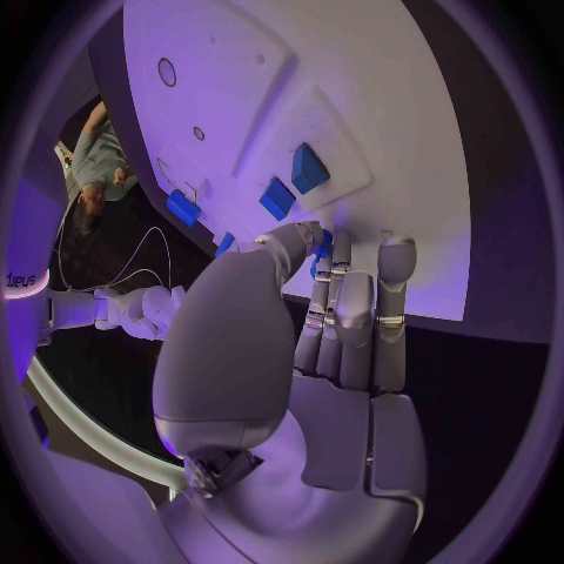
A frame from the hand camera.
[request] What distance is the point at x=343, y=136 from the camera at? Write numbers in words.
[reply] seven centimetres
[request] What's the depth of the point at x=410, y=196 in this frame? Write numbers in words.
[reply] seven centimetres
[request] Tell me which of the point at x=225, y=108 and the point at x=422, y=313 sits nearer to the lens.
[reply] the point at x=225, y=108
[request] Which object lies further away from the lens, the point at x=217, y=222 or the point at x=356, y=266?
[reply] the point at x=217, y=222
[request] Range to the point at x=411, y=168? Write numbers in words.
[reply] six centimetres
[request] In the actual world, the point at x=422, y=313 is how far from the point at x=410, y=196? Write numbers in words.
[reply] fifteen centimetres
